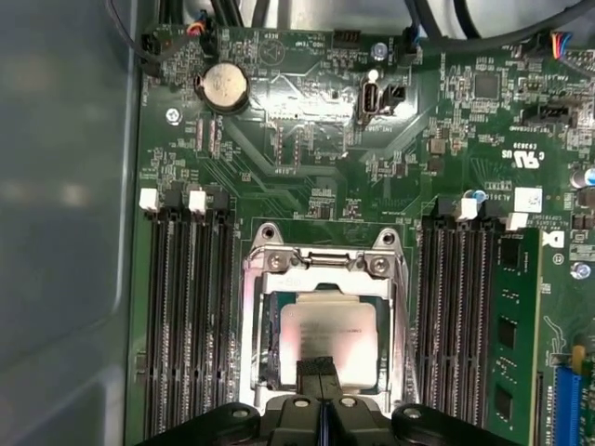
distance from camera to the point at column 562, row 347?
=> 17.3 cm
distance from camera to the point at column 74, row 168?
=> 12.8 cm
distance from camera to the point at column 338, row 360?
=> 16.3 cm
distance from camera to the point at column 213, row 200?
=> 15.4 cm
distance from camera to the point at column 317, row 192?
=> 17.2 cm
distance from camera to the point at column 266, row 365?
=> 16.6 cm
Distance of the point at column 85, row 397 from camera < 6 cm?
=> No
